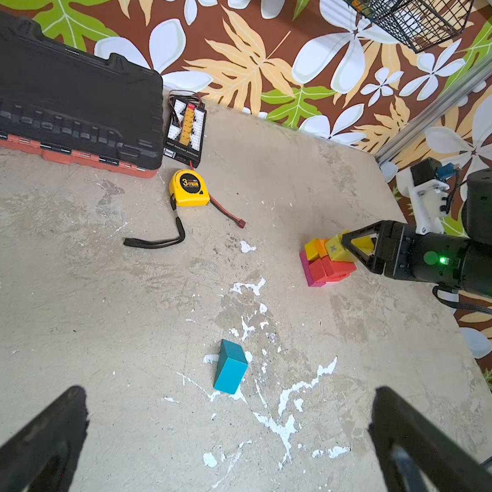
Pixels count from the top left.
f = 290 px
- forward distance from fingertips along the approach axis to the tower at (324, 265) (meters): 0.345
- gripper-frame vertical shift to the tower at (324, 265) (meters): down by 0.158
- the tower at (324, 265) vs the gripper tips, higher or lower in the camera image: higher
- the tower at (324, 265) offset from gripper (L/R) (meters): right by 0.161
